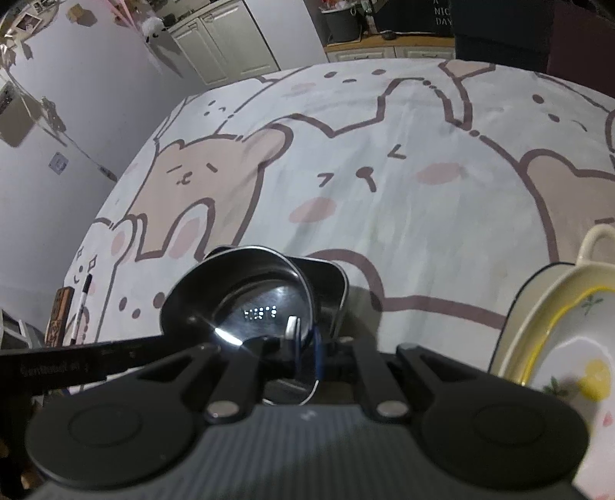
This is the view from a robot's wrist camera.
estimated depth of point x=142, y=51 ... 70.0 centimetres
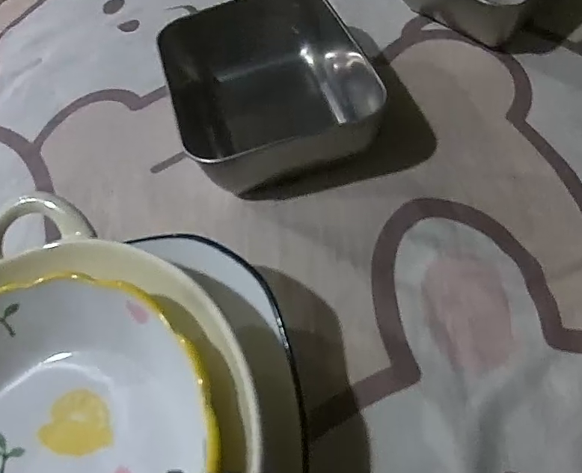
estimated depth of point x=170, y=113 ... 35.0 centimetres
